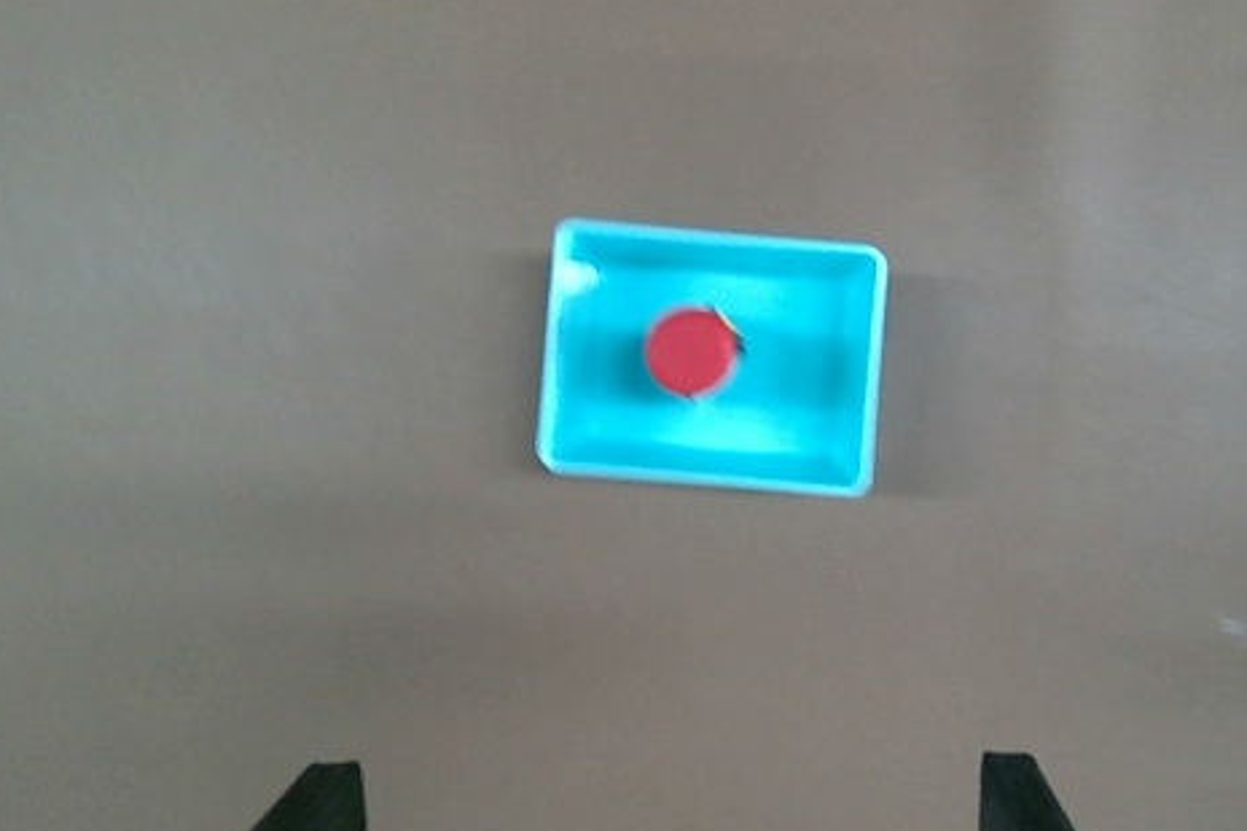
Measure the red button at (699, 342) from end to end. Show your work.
True span ≈ 3.9 cm
Opposite edges: (659, 383), (724, 318)
Span in the image = √((724 − 659)² + (383 − 318)²) = 92 px
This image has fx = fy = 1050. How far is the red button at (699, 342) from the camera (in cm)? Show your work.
Distance from the camera = focal length × true span ÷ span in the image = 1050 × 3.9 ÷ 92 = 44.5 cm
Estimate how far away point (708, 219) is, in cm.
52.1
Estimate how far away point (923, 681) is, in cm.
52.3
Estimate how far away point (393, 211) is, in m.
0.522
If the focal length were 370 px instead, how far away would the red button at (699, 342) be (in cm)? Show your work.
Distance from the camera = focal length × true span ÷ span in the image = 370 × 3.9 ÷ 92 = 15.7 cm
